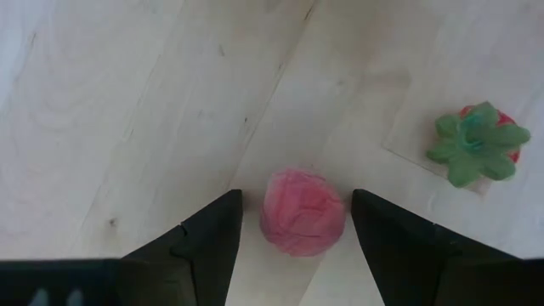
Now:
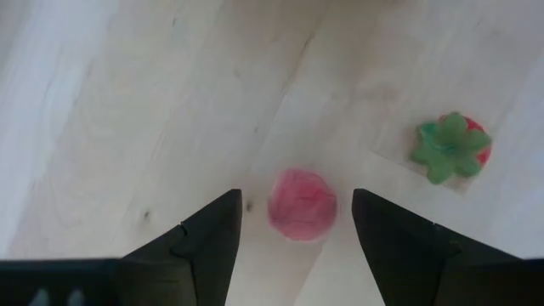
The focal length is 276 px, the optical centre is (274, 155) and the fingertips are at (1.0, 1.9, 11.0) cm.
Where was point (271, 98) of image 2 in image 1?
[261, 80]
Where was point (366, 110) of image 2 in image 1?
[376, 96]
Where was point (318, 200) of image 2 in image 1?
[321, 209]
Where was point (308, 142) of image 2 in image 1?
[307, 136]
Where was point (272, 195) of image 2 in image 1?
[266, 202]
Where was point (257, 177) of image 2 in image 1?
[246, 180]
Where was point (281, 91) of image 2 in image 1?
[276, 74]
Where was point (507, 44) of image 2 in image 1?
out of view
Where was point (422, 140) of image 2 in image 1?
[441, 135]
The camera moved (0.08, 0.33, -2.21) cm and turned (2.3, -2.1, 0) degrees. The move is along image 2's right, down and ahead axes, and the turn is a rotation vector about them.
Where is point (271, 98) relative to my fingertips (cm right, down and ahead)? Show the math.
Same point in image 1: (261, 80)
Lens distortion: small
Without the rotation = (261, 80) rotated by (-2.3, 2.1, 0) degrees = (271, 92)
Parallax in y = 92 − 98 = -6 px, too small to triangulate
Estimated depth ≈ 13.0 cm
Right of the camera = (x − centre x) × depth / focal length = (271 − 274) × 13.0 / 276 = -0.1 cm
Down from the camera = (y − centre y) × depth / focal length = (98 − 155) × 13.0 / 276 = -2.7 cm
From the fingertips = (right, down, depth) − fingertips = (-0.1, -2.7, 13.0) − (1.0, 1.9, 11.0) = (-1.1, -4.6, 2.0) cm
Would the fingertips close on that exact spot? no
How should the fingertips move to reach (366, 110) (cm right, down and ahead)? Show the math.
Same point in image 1: (376, 96)
Lens distortion: small
Without the rotation = (376, 96) rotated by (-2.3, 2.1, 0) degrees = (387, 107)
Parallax in x = 387 − 366 = 21 px
Pixels from centre = 387 − 274 = 113 px
Depth = (focal length × move right − pixels from centre × move ahead) / parallax = (276 × 0.08 − 113 × (-2.21)) / 21 = (22.08 − (-249.73)) / 21 = 271.81 / 21 = 12.9 cm
Right of the camera = (x − centre x) × depth / focal length = (366 − 274) × 12.9 / 276 = 4.3 cm
Down from the camera = (y − centre y) × depth / focal length = (110 − 155) × 12.9 / 276 = -2.1 cm
From the fingertips = (right, down, depth) − fingertips = (4.3, -2.1, 12.9) − (1.0, 1.9, 11.0) = (3.3, -4.0, 1.9) cm
Would the fingertips close on that exact spot? no
